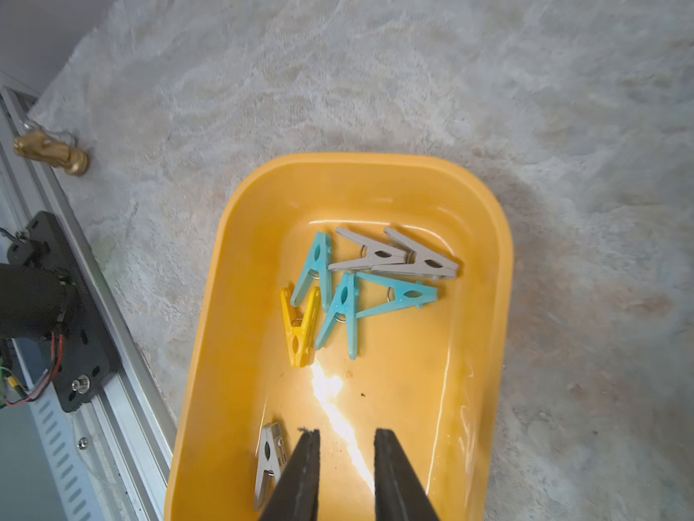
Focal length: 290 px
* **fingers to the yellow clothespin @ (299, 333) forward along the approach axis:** 110 mm
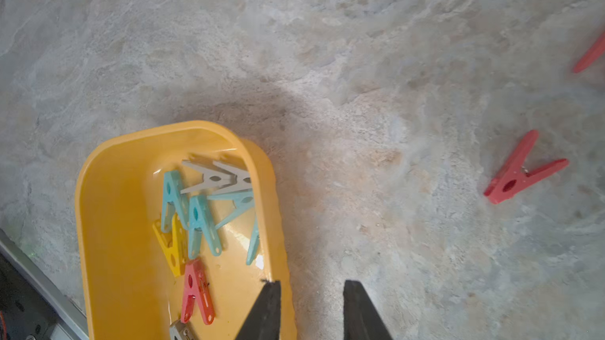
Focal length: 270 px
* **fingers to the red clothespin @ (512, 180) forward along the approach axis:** 100 mm
